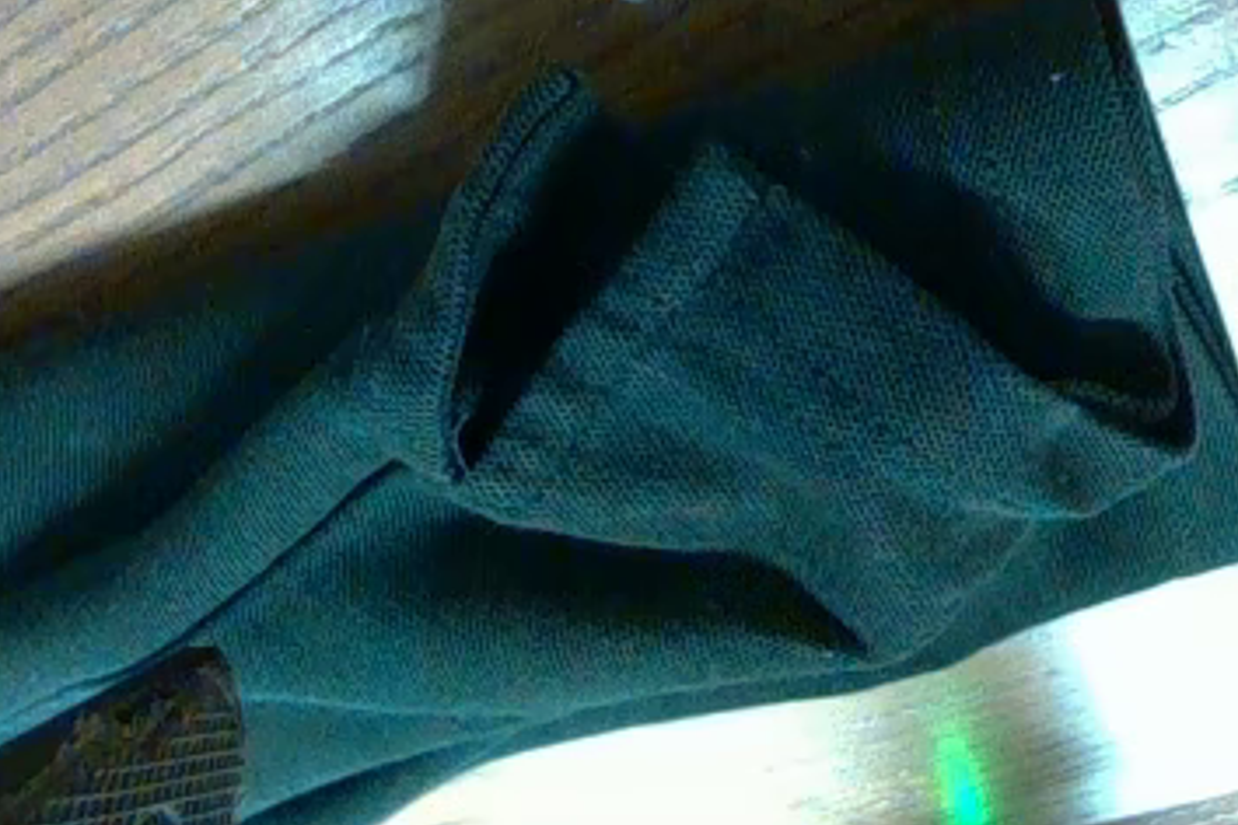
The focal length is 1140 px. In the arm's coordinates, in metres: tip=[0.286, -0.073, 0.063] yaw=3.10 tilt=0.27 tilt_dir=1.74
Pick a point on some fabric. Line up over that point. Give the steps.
Fabric: pixel (673, 442)
Spot straight below the gripper: (772, 430)
Offset right in the picture ~ -0.011 m
Offset up in the picture ~ -0.001 m
Picture right, in the arm's axes = (cos(yaw), sin(yaw)) = (cos(3.10), sin(3.10)) = (-0.999, 0.042)
Picture up, in the arm's axes = (-sin(yaw), cos(yaw)) = (-0.042, -0.999)
Move = offset right * picture right + offset up * picture up = -0.011 * (-0.999, 0.042) + (-0.001) * (-0.042, -0.999) = (0.011, 0.001) m
Goal = tip + move = (0.286, -0.073) + (0.011, 0.001) = (0.297, -0.072) m
Distance to move = sqrt(0.011**2 + 0.001**2) = 0.011 m
Lined up to begin with (within 0.02 m)? 0.011 < 0.02, so yes
